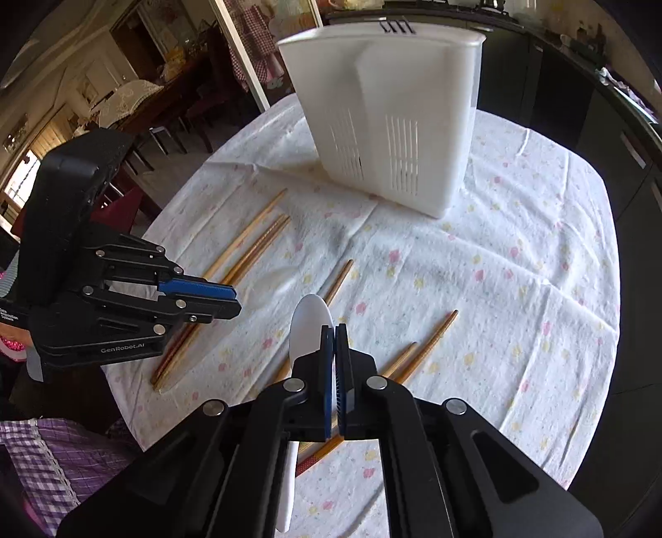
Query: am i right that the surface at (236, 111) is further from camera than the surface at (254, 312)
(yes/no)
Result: Yes
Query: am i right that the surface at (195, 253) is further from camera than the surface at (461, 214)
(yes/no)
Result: Yes
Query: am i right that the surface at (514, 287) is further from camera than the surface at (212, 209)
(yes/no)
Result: No
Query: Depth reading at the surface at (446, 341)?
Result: I'd estimate 166mm.
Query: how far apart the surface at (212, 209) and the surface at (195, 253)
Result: I'd say 66mm.
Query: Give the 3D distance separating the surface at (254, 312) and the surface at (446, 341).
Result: My estimate is 158mm.
